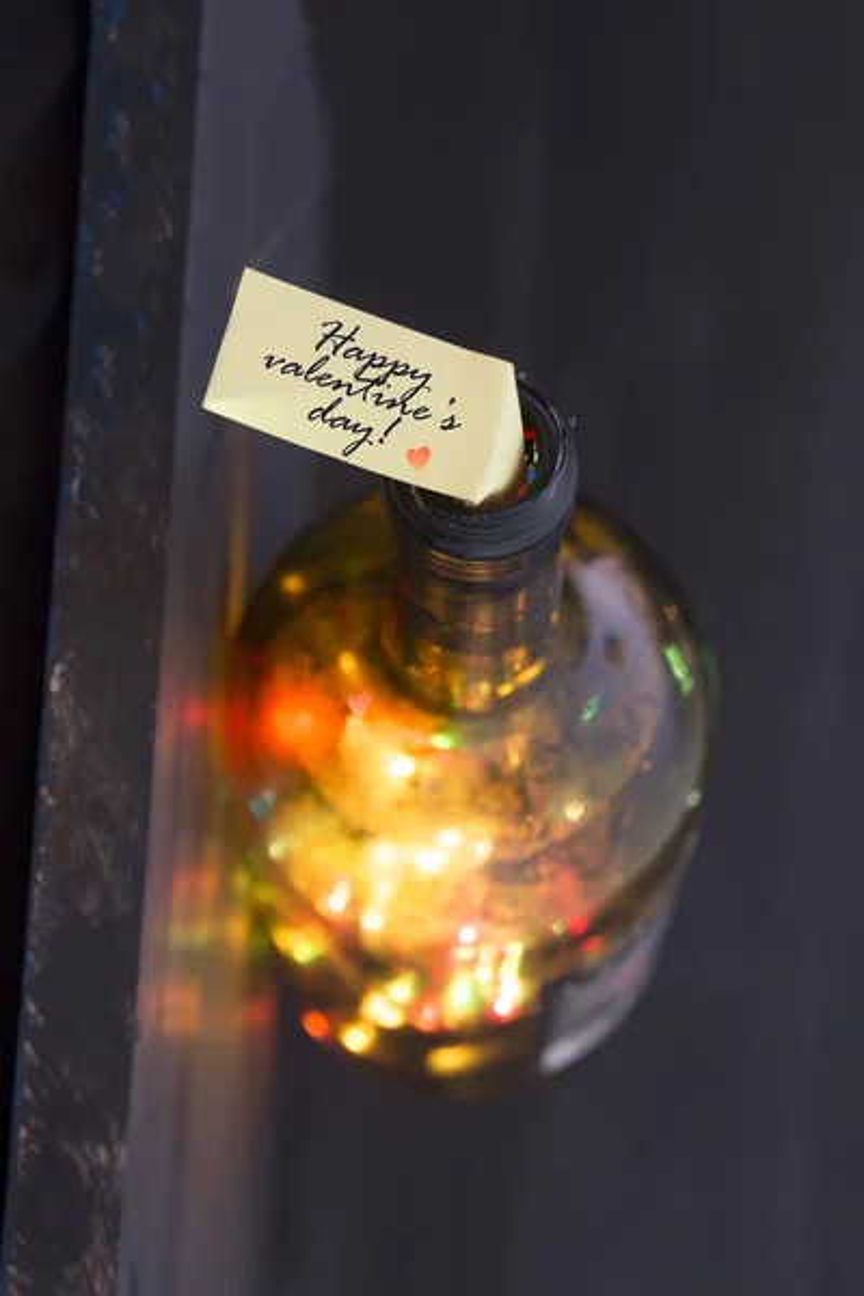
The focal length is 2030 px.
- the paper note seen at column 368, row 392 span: 2 inches
